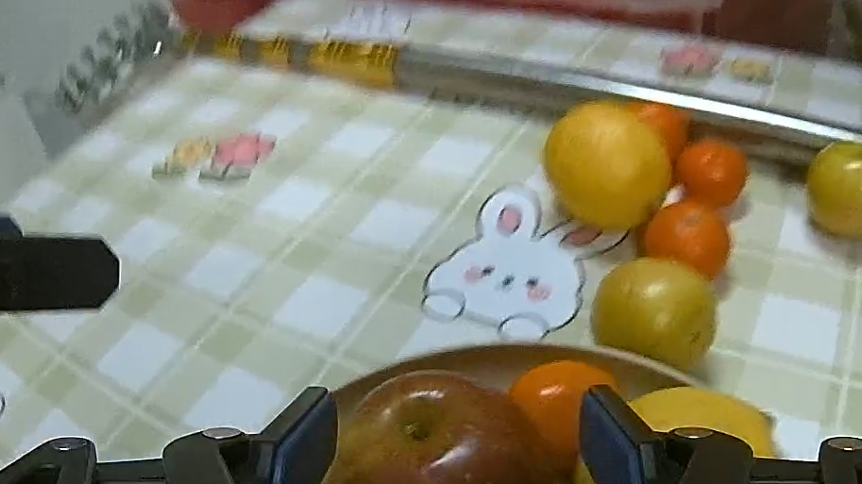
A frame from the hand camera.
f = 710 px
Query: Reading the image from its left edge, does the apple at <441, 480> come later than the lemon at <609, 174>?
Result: No.
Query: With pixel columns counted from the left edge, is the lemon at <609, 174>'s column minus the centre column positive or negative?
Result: Positive.
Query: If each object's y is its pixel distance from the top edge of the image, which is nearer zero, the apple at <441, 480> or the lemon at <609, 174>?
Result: The lemon.
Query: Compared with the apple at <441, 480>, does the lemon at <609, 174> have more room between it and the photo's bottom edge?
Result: Yes.
